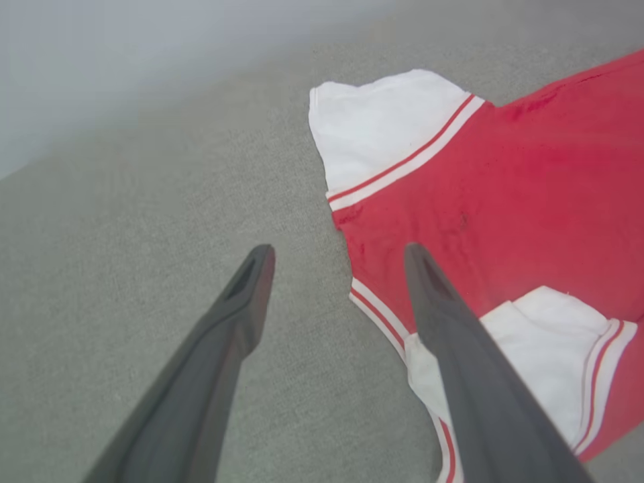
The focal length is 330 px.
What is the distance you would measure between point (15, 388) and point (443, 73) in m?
0.475

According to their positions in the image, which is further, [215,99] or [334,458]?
[215,99]

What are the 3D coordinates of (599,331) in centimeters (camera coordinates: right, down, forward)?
(19.1, 6.3, 20.6)

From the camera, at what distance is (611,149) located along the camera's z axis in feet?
0.846

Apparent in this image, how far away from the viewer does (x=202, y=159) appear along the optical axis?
1.070ft

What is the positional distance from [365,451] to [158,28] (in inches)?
22.27

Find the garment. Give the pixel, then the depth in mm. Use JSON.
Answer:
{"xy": [561, 195], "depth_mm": 252}

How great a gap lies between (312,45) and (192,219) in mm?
243

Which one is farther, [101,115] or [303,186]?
[101,115]

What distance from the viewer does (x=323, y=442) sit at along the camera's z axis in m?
0.225

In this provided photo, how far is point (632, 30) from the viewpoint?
0.306 metres

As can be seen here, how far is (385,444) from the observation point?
219 millimetres

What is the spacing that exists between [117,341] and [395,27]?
41.9 centimetres

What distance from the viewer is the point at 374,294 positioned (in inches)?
9.73

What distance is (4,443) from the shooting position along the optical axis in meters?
0.263

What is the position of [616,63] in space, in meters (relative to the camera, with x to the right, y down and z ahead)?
(0.299, -0.182, 0.290)

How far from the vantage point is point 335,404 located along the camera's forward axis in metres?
0.230
